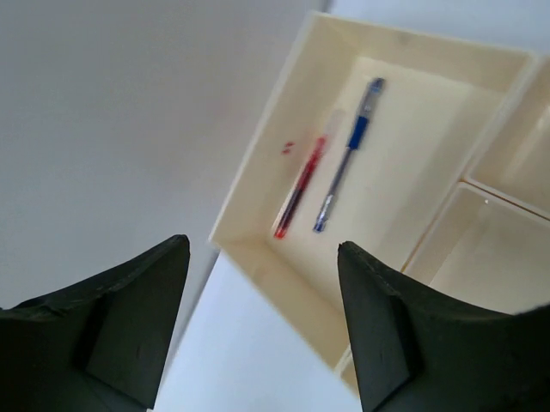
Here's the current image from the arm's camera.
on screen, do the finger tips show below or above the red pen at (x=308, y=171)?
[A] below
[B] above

A

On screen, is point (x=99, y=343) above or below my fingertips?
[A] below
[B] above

A

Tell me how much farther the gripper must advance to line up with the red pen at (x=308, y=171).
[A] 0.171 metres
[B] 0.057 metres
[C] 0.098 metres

A

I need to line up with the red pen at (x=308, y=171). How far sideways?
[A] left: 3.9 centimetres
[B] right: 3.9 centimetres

B

